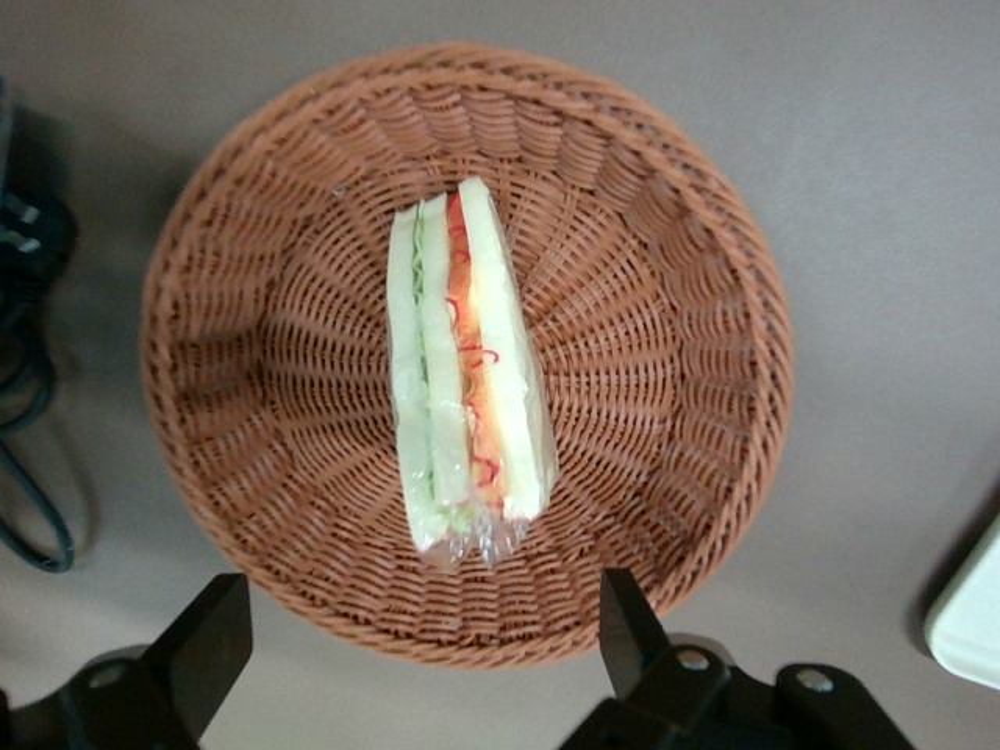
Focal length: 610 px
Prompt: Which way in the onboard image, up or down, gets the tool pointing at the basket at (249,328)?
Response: The answer is up.

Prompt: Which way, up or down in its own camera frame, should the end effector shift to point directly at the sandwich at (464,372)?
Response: Camera frame says up.

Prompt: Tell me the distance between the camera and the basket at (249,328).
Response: Estimated at 30.7 cm.

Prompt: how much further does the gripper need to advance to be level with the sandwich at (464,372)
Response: Close to 6.4 cm.

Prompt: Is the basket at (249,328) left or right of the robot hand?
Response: Left, that's it.

